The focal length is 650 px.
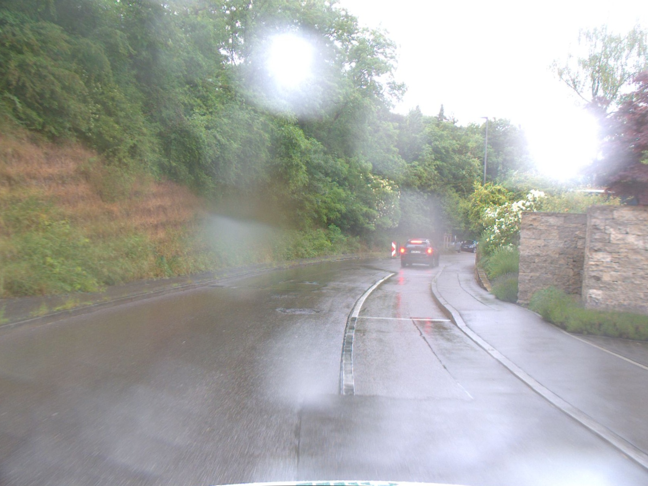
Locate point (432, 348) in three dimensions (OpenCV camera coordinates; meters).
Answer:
(1.58, 1.47, 9.55)

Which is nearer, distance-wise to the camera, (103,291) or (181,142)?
(103,291)

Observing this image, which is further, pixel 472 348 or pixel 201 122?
pixel 201 122

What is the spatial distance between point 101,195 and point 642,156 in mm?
14520

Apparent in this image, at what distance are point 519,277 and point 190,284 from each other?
904 centimetres

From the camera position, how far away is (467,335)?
1081 cm

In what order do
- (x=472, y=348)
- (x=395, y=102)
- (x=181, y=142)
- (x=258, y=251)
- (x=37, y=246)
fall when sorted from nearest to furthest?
1. (x=472, y=348)
2. (x=37, y=246)
3. (x=181, y=142)
4. (x=258, y=251)
5. (x=395, y=102)

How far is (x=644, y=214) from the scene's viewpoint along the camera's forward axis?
1084 cm

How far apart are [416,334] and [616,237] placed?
3.70m

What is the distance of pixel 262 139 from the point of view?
3186cm

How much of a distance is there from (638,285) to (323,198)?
34.7 metres

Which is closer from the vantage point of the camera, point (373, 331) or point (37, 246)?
point (373, 331)

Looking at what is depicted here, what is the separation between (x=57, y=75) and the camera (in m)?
16.8

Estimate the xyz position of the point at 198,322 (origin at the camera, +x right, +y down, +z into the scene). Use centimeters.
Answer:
(-224, 134, 1160)

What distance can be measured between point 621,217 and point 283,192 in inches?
1003

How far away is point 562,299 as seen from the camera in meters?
11.9

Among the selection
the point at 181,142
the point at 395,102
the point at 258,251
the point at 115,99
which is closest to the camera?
the point at 115,99

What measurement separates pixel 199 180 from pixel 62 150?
29.9 feet

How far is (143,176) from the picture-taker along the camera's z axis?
68.8ft

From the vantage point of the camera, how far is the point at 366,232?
182 feet

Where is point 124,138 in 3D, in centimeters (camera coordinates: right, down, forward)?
(-627, -314, 2047)

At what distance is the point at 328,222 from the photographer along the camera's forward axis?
4971 centimetres

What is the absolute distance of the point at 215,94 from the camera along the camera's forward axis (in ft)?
107
